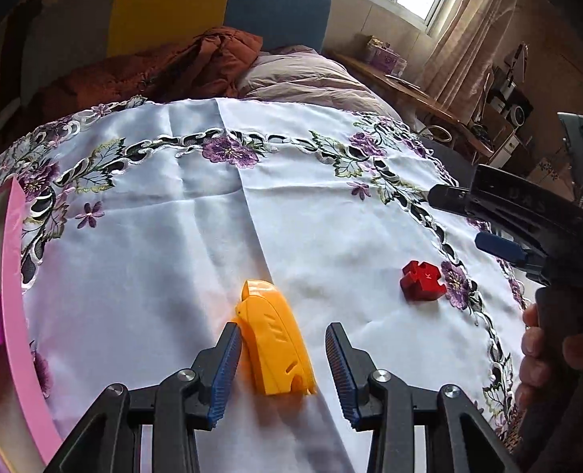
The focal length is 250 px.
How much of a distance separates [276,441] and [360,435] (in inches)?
2.10

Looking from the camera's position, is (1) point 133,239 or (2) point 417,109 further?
(2) point 417,109

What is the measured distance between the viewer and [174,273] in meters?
0.146

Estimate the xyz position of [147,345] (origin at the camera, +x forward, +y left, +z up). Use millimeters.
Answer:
(113, 82, -61)

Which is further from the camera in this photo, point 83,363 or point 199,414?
point 83,363

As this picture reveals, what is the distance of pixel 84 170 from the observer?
0.573 ft

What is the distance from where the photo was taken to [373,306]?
17.8 centimetres

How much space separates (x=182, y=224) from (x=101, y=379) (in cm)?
12.2

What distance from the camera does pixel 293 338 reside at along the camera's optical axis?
120 mm

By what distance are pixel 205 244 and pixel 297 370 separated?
105 mm

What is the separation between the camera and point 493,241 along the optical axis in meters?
0.173

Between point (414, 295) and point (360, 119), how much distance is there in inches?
13.58

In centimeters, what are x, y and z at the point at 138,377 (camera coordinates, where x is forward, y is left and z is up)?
(10.0, 8.5, -7.6)

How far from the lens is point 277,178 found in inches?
9.18

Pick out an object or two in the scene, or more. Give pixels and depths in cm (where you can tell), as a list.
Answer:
- white embroidered tablecloth (192, 239): 16.6 cm
- pink tray (16, 303)
- orange quilt (192, 64): 41.7 cm

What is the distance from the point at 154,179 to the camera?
18.8 cm

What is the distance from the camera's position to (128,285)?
13.0cm

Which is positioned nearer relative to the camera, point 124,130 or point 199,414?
point 199,414
